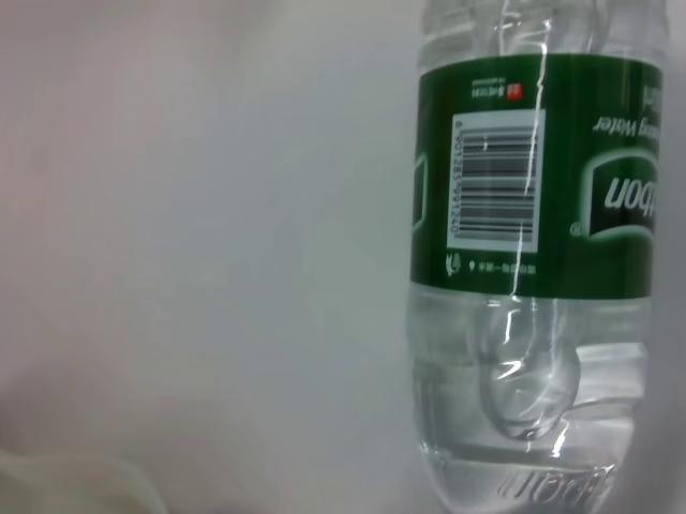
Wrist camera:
camera-to-spot at (609,106) distance (inches) = 6
point-to-point distance the spot at (362,482)–the spot at (560,221) (inches) = 5
the spot at (362,482) or the spot at (560,221) nearer camera = spot at (560,221)
distance camera to the spot at (149,85) (inches) = 9
camera depth of the spot at (232,73) (inches) = 9
the spot at (91,305) depth (from camera) (inches) = 10
the spot at (232,401) distance from lens (inches) = 9
Euclidean distance the spot at (232,73) to the spot at (609,106) (inches) = 5
